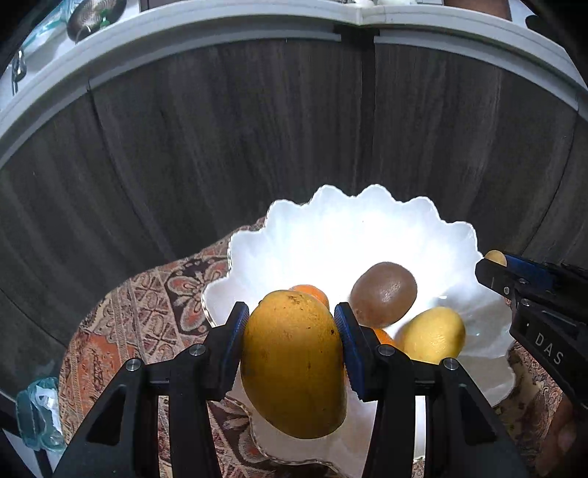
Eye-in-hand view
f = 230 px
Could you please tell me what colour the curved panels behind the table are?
The curved panels are dark grey.
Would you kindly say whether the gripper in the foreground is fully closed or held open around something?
Held open around a fruit
Calculate the distance from the spot at <147, 175> to the yellow lemon at <432, 335>. [mm] No need to be exact. Don't use digits.
Three hundred seventy-eight millimetres.
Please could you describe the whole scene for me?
A black gripper holds a yellow-orange fruit in front of a white bowl with a scalloped rim, which has several other round items in it. The bowl rests on a patterned cloth, with dark curved panels behind it. Part of another black robotic device is visible at the right edge.
What distance separates the large yellow mango at <294, 367> from the brown kiwi at <383, 294> (mm)? No need to be exact. Don't use digits.
One hundred nineteen millimetres.
